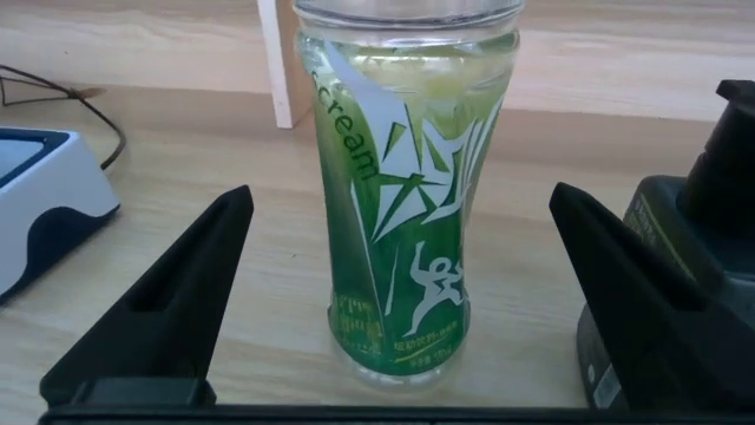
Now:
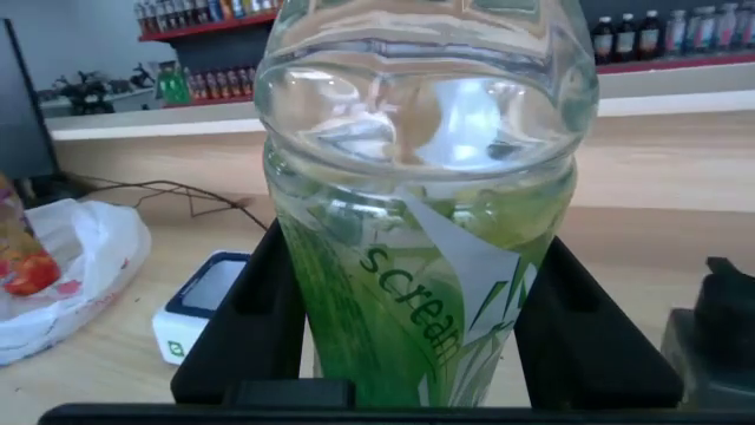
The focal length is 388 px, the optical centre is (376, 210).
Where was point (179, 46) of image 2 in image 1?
out of view
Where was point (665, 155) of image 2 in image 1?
[606, 39]
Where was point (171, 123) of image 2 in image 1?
out of view
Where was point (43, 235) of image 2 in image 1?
out of view
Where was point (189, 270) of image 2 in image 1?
out of view
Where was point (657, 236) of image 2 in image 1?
[588, 136]
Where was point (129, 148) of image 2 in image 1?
out of view
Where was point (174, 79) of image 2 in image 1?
out of view
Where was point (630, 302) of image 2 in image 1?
hidden
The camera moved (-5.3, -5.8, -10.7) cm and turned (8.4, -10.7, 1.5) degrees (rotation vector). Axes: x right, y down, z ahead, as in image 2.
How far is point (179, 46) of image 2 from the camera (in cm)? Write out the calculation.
In image 1: out of view, so can't triangulate
Depth by eye: about 229.2 cm
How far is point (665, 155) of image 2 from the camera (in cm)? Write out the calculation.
In image 1: (606, 39)
Lens distortion: small
Without the rotation = (606, 39) rotated by (-8.4, 10.7, -1.5) degrees = (695, 78)
Shift in y = 78 - 155 = -77 px
Pixels from centre = 78 - 210 = -132 px
Depth = (focal length * move down - pixels from centre * move ahead) / shift = (388 * (-5.8) - (-132) * (-10.7)) / (-77) = (-2250.4 - 1412.4) / (-77) = -3662.8 / (-77) = 47.6 cm
